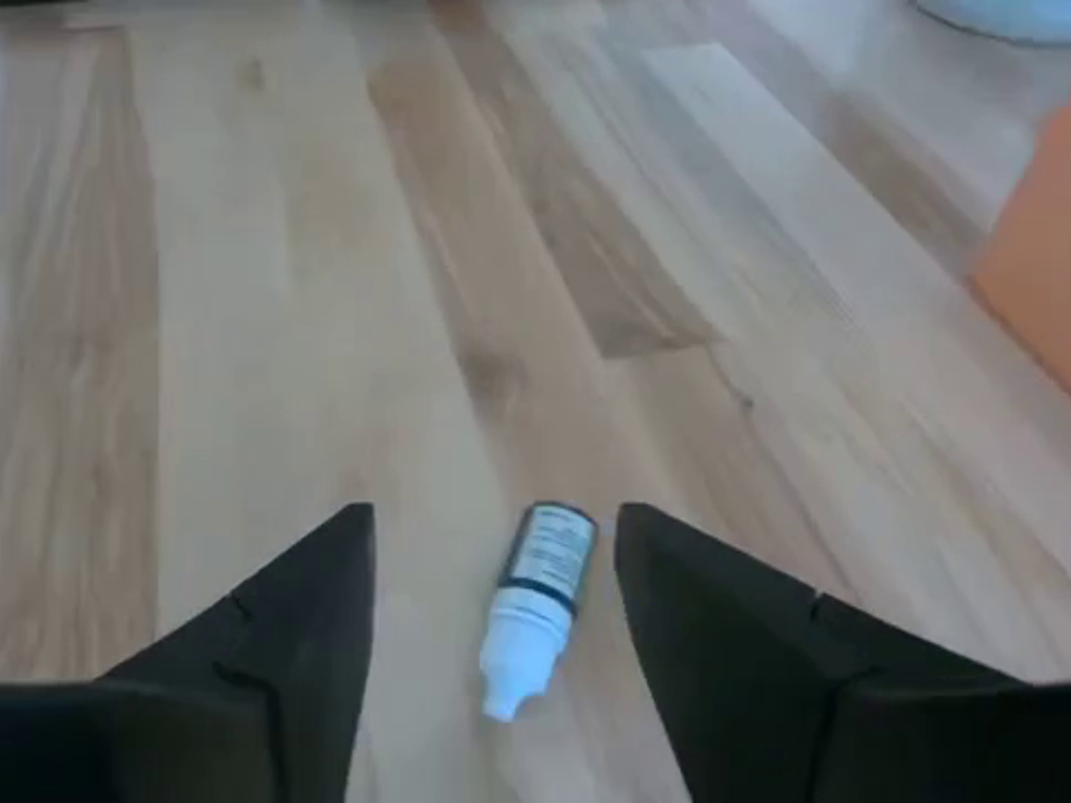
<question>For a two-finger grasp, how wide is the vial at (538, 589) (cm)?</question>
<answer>Probably around 1.6 cm.</answer>
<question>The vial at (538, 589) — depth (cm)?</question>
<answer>I'd estimate 15.4 cm.</answer>
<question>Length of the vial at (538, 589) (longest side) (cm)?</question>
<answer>Estimated 4.8 cm.</answer>
